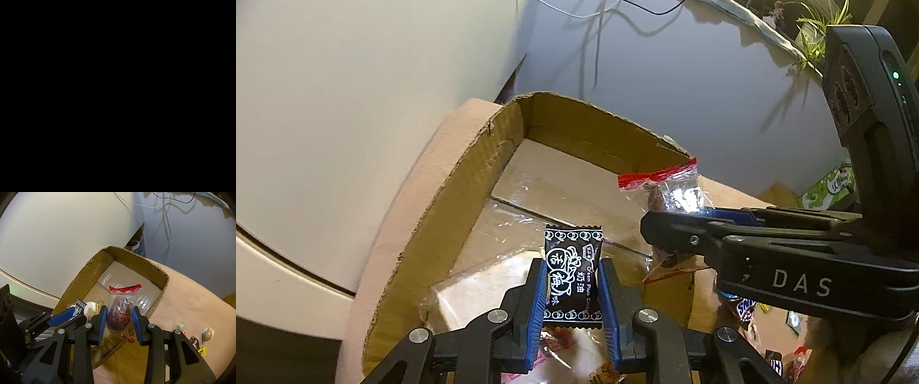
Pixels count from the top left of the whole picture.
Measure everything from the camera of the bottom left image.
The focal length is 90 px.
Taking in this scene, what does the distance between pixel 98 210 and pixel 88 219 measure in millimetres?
49

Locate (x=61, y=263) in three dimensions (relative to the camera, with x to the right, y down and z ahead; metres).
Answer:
(-0.164, -0.064, 0.219)

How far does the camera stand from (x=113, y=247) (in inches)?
7.55

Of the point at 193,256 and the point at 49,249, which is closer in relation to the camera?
the point at 49,249

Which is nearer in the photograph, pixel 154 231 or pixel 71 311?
pixel 71 311

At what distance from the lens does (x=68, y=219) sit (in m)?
0.167

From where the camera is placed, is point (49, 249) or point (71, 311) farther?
point (49, 249)

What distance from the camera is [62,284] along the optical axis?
0.252 meters

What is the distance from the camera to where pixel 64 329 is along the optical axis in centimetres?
6.5

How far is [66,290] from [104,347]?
6.21 inches

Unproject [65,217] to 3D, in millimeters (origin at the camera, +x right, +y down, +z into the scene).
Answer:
(-138, -178, 156)

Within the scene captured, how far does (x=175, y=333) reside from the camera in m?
0.059

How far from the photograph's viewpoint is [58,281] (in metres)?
0.234

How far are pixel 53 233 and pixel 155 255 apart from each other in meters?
0.737

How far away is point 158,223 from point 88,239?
43.4 centimetres

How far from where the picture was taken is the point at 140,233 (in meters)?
0.556

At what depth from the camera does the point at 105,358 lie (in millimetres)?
161

